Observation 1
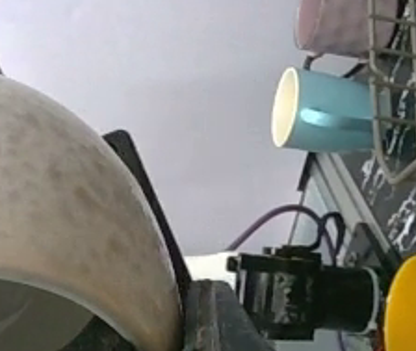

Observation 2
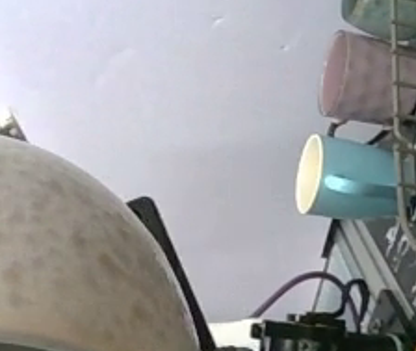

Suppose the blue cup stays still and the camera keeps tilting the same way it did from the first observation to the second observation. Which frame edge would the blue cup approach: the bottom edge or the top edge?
The bottom edge.
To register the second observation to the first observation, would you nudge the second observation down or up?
Up.
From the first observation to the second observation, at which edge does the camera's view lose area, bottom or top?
Bottom.
